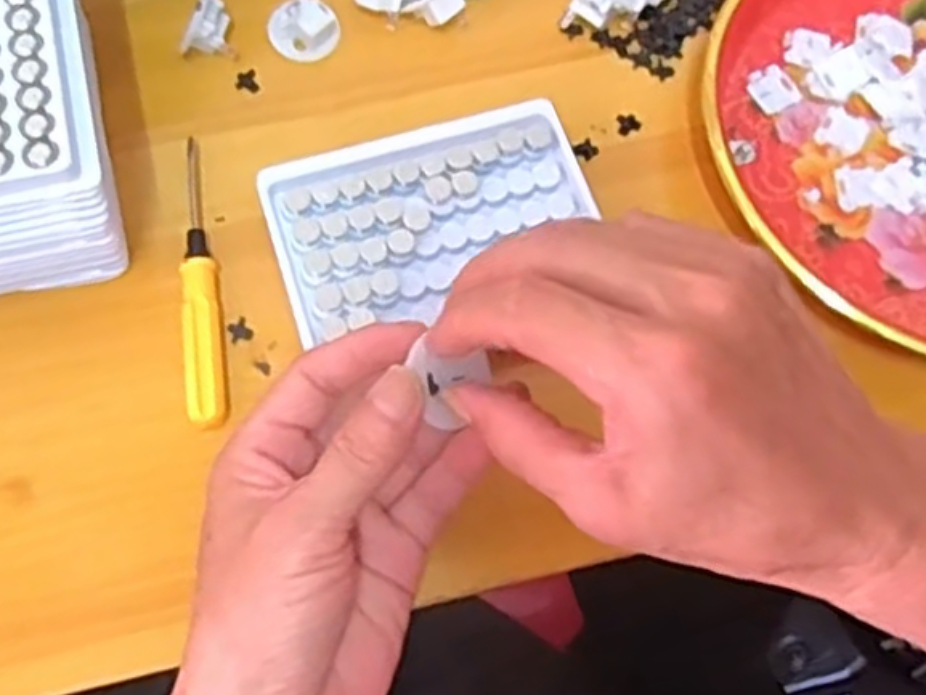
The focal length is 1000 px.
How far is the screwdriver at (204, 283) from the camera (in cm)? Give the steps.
Edge pixels: (194, 140), (207, 429)
Actual size parallel to the image plane ≈ 12.0 cm
Size in the image = √((207 - 194)² + (429 - 140)²) = 289 px
Depth = focal length × actual size / size in the image = 1000 × 12.0 / 289 = 41.5 cm
